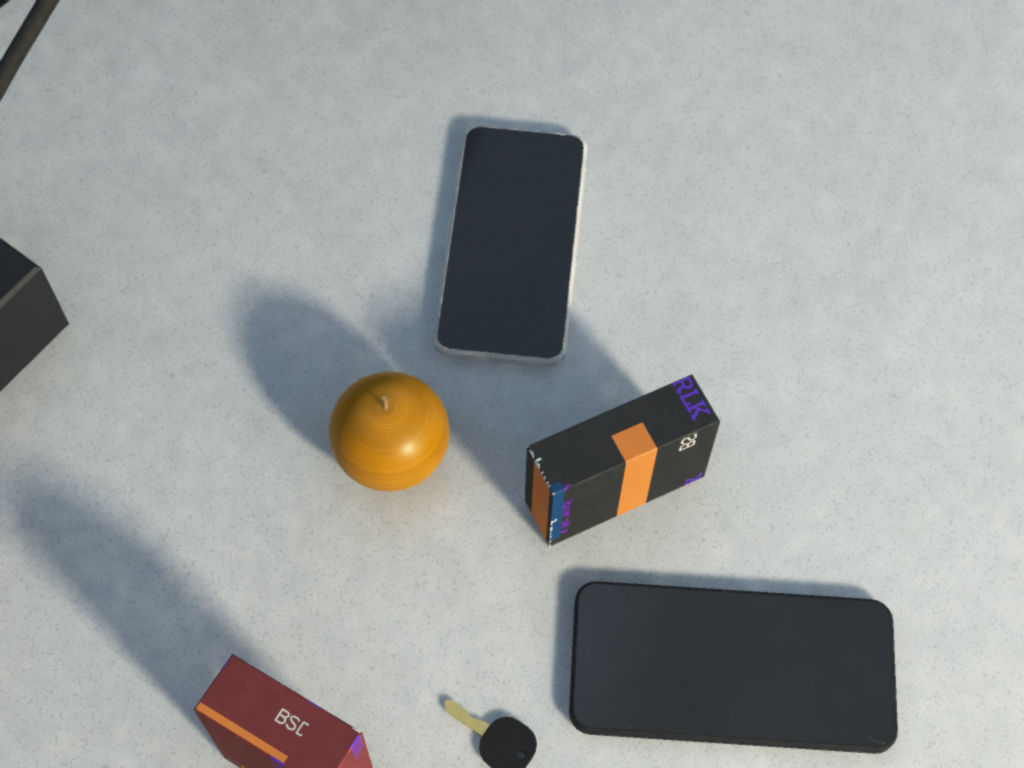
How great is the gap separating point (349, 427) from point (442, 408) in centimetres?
4.8

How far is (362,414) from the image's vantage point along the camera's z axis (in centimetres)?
78.0

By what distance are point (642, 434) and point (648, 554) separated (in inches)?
3.03

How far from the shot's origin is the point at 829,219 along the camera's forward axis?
0.895 m

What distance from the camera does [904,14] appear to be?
3.145ft

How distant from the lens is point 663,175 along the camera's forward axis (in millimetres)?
907

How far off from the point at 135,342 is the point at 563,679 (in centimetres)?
28.9

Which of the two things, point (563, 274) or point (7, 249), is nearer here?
point (7, 249)

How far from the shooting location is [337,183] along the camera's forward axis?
2.961ft

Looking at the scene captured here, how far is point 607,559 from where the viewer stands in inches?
31.70

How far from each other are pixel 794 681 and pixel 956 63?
1.285ft

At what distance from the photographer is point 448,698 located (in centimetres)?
77.3

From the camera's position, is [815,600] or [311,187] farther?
[311,187]

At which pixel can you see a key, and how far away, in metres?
[498, 738], 0.762 metres

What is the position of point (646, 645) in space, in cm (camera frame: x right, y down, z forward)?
(6.5, 12.6, 77.7)

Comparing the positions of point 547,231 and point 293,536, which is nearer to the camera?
point 293,536

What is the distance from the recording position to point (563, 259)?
0.872 meters

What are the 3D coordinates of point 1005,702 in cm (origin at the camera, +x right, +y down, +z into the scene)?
(23.6, 15.3, 77.5)
